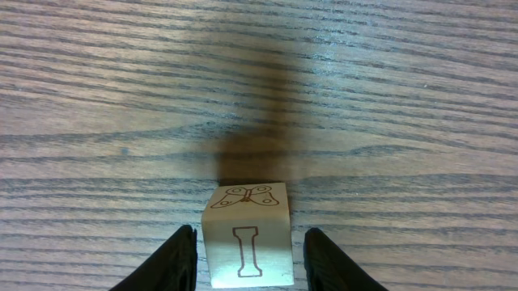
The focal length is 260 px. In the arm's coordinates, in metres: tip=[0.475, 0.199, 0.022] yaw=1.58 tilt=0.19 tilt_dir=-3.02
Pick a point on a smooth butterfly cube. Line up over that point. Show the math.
Smooth butterfly cube: pixel (245, 219)
Spot straight below the gripper: (256, 240)
Error right in the picture ≈ -0.003 m
Error up in the picture ≈ 0.012 m
Picture right, in the arm's axes = (cos(yaw), sin(yaw)) = (cos(1.58), sin(1.58)) = (-0.009, 1.000)
Picture up, in the arm's axes = (-sin(yaw), cos(yaw)) = (-1.000, -0.009)
Move = error right × picture right + error up × picture up = -0.003 × (-0.009, 1.000) + 0.012 × (-1.000, -0.009) = (-0.012, -0.003) m
Goal = tip + move = (0.475, 0.199) + (-0.012, -0.003) = (0.463, 0.196) m
Length of the move = √((-0.012)² + (-0.003)²) = 0.012 m
Lined up before the move (within 0.02 m)? 0.012 < 0.02, so yes
